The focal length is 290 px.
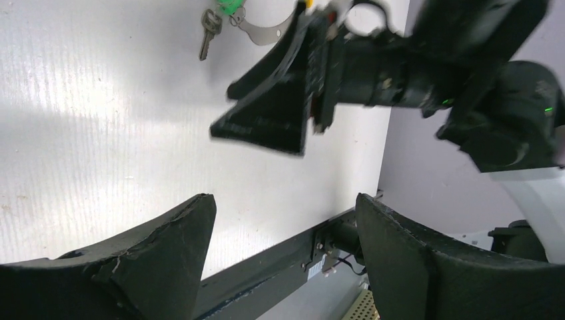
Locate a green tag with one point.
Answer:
(230, 7)

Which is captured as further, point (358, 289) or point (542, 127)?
point (358, 289)

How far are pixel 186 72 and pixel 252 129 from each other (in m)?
0.12

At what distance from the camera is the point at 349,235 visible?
2.055 ft

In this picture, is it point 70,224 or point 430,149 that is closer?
point 70,224

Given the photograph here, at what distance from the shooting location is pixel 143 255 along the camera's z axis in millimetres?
77

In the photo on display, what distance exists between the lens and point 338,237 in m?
0.64

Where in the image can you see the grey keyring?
(264, 33)

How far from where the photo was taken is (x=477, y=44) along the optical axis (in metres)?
0.19

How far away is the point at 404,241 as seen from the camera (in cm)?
8.6

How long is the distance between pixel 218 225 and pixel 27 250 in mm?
194

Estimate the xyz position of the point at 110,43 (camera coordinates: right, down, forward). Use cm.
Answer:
(-14.7, -10.1, 24.1)

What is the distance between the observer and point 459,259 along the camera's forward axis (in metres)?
0.06

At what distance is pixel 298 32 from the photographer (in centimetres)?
18.9

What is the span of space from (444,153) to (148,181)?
0.76 m

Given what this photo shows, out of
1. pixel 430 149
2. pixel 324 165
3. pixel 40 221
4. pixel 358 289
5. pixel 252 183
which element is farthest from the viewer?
pixel 358 289

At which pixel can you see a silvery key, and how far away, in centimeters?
[209,33], 31.1 centimeters

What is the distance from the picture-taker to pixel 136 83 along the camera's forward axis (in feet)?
0.86

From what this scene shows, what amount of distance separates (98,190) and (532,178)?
1.230 ft

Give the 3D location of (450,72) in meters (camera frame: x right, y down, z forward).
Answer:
(0.130, -0.072, 0.226)
